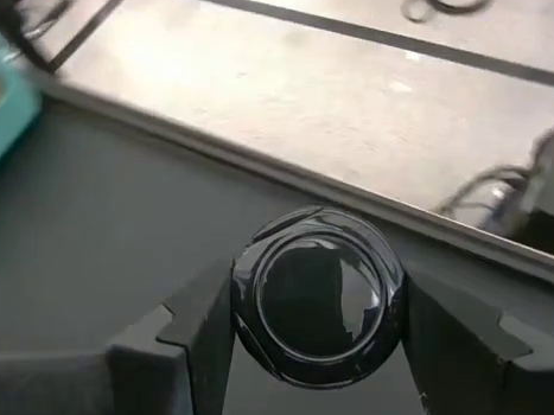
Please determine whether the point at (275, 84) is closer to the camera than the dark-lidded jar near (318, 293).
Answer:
No
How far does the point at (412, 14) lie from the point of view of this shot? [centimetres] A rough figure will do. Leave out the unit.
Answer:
159
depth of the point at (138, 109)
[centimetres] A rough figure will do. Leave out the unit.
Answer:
41
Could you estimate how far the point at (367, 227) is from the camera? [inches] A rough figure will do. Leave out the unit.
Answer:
4
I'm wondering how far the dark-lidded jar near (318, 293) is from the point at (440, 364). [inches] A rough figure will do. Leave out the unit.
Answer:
1
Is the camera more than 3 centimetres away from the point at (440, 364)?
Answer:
Yes
